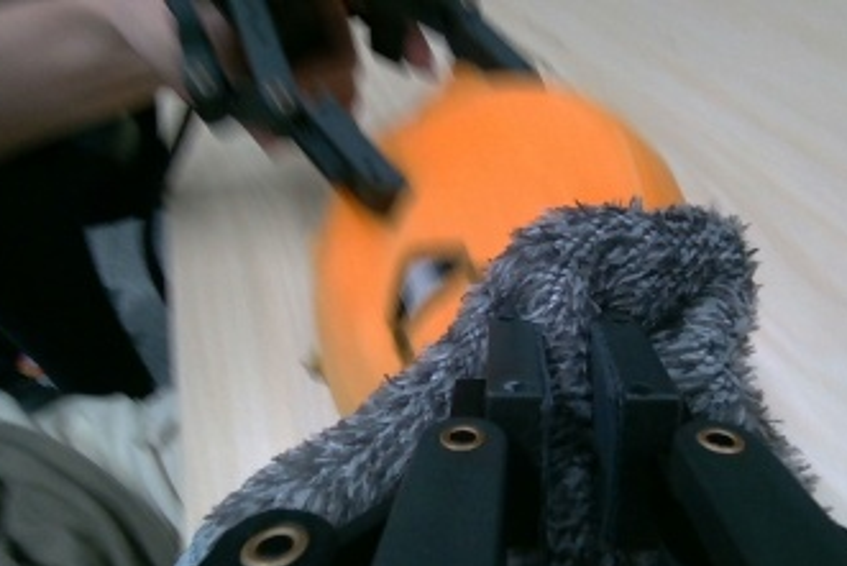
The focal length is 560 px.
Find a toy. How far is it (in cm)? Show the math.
Pixel: (474, 193)
Edge pixels: (314, 296), (603, 111)
Span in pixels = √((603 − 314)² + (296 − 111)²) = 343 px
Physical span ≈ 9.7 cm
Distance from the camera = focal length × physical span / span in pixels = 560 × 9.7 / 343 = 15.8 cm
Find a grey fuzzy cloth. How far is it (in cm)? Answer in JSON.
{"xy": [615, 275], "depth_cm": 11.2}
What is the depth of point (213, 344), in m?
0.252
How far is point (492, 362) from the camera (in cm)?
8.3
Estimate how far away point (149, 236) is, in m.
0.340
